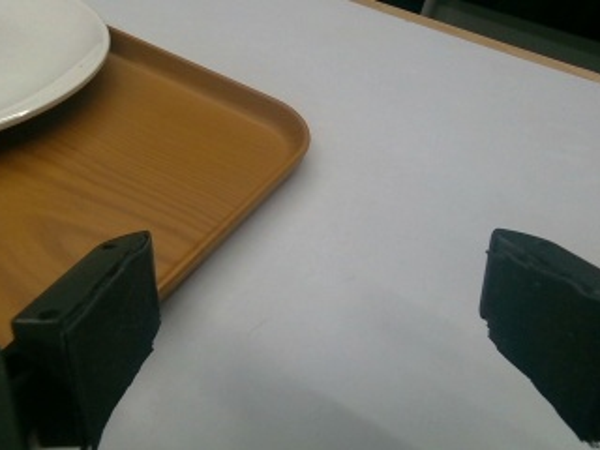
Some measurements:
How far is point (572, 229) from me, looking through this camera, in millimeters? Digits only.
211
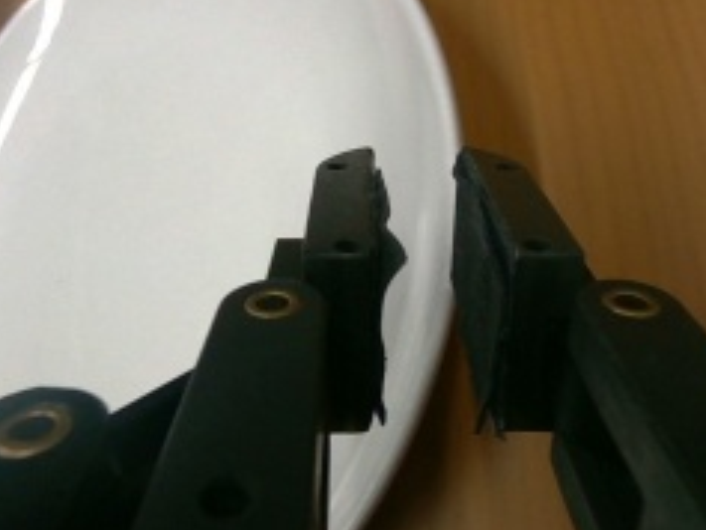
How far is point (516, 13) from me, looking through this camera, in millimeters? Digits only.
139
